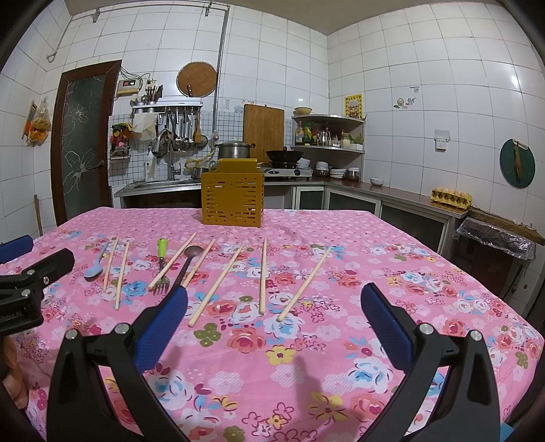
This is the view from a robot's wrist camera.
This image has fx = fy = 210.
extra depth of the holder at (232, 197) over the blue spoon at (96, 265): 23.6 cm.
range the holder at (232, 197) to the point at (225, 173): 6.0 cm.
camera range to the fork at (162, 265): 29.8 cm.
